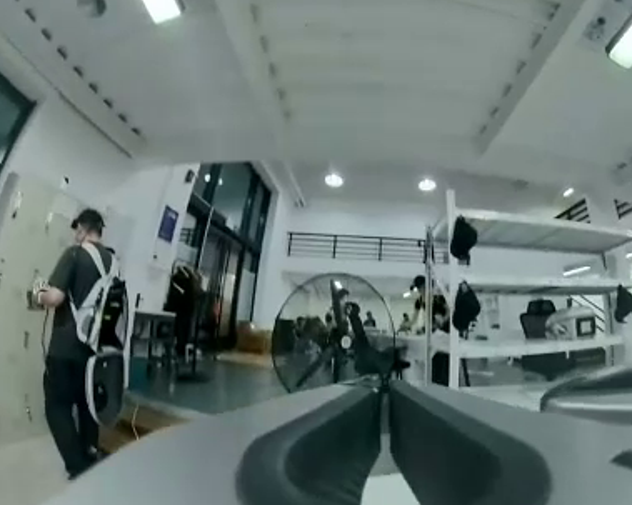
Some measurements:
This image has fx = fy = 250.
Order the spot at x=165, y=154 and the spot at x=287, y=114 by distance to the camera: which is closest? the spot at x=287, y=114
Could you work out the distance between the spot at x=200, y=135 and the spot at x=501, y=55 (feet)? approx. 9.3 ft
The spot at x=200, y=135 is how far from the camera (feet)? approx. 8.6 ft
